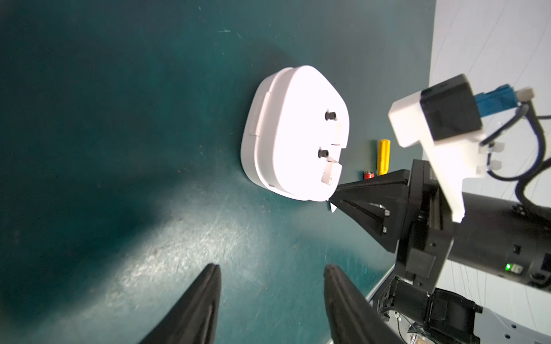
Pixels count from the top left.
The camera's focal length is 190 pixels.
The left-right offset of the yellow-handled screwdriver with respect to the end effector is 18.7 centimeters to the right.
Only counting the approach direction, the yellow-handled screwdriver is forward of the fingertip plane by 23.4 centimeters.
